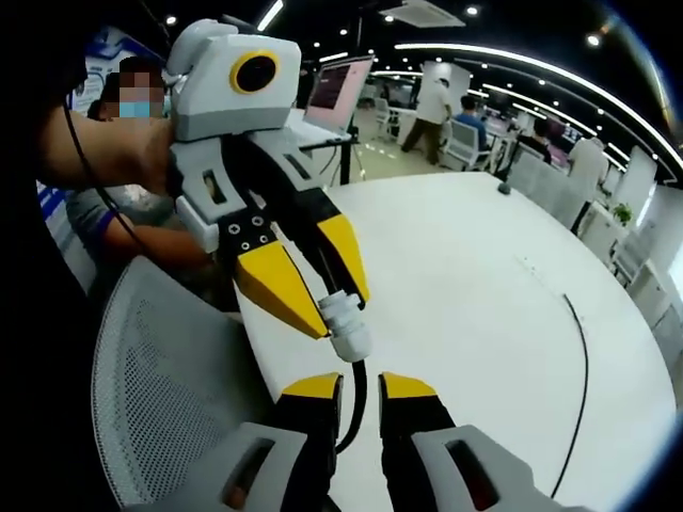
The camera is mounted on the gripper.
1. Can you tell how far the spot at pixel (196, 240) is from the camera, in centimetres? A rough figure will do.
around 9 cm
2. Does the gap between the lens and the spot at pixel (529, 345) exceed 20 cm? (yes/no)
yes
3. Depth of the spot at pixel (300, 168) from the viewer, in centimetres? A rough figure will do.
around 13 cm
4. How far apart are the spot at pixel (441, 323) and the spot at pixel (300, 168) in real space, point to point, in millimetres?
around 291 mm
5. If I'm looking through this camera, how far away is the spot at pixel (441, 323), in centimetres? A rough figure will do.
around 31 cm
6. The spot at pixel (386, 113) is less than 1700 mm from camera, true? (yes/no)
no
